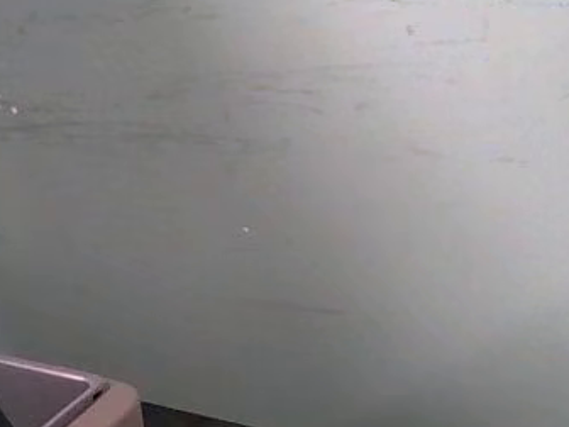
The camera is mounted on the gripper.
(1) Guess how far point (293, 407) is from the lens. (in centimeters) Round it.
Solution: 83
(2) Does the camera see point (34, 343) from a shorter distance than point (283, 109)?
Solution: no
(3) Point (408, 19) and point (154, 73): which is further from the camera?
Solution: point (154, 73)
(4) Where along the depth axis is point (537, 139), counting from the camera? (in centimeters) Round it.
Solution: 64
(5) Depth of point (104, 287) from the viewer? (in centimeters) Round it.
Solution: 87
